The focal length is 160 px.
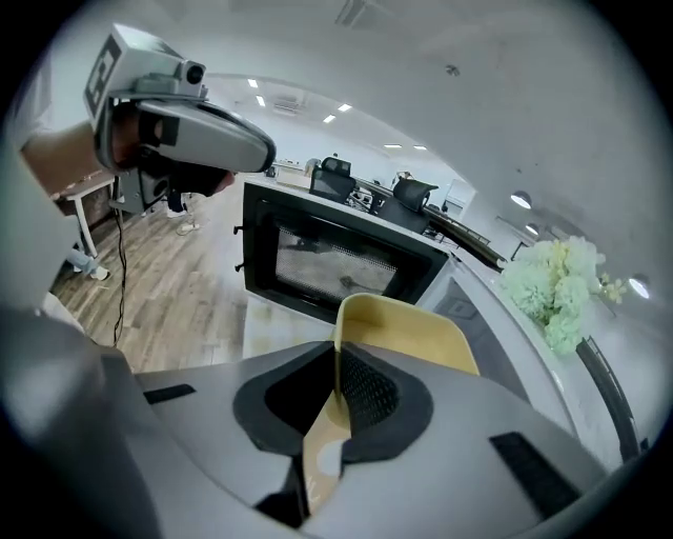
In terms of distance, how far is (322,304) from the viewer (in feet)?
1.123

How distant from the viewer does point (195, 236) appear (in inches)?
64.78

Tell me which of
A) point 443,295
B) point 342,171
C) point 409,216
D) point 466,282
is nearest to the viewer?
point 466,282

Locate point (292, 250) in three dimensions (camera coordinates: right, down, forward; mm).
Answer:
(-84, -28, 285)

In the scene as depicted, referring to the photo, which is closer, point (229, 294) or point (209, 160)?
point (209, 160)

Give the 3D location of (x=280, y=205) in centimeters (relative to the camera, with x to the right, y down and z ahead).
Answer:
(-9.1, -9.3, 23.4)

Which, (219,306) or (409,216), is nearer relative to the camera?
(409,216)

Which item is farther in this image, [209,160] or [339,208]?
[339,208]

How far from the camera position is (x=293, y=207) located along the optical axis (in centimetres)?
23.3

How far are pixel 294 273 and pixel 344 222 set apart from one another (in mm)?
150

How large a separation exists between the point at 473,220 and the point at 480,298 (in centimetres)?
704.5

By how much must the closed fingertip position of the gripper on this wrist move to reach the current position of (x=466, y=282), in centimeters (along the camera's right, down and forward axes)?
(19.4, -2.7, 8.9)

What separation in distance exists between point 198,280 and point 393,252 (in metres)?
1.689

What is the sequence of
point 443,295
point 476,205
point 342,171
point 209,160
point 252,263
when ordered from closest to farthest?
point 209,160 → point 443,295 → point 252,263 → point 342,171 → point 476,205

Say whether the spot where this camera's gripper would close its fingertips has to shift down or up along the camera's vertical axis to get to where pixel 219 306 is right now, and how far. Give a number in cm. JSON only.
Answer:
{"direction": "down", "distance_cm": 28.8}

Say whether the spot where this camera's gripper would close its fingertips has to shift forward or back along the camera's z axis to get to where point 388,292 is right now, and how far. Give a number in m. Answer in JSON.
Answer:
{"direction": "forward", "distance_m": 0.191}

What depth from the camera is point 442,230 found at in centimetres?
81.5

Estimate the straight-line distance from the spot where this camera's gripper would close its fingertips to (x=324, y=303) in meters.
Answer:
0.239

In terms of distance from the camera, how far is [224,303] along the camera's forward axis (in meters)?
1.154

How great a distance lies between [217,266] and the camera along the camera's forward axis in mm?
1432

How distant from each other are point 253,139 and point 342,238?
0.599 ft

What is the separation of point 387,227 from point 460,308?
27.9 cm

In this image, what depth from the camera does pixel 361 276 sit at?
291 mm

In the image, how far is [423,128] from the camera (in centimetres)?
236.2

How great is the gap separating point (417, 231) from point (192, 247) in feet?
7.281

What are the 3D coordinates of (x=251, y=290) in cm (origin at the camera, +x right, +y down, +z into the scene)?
(-20.7, 5.9, 35.1)

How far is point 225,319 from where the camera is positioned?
105.1cm
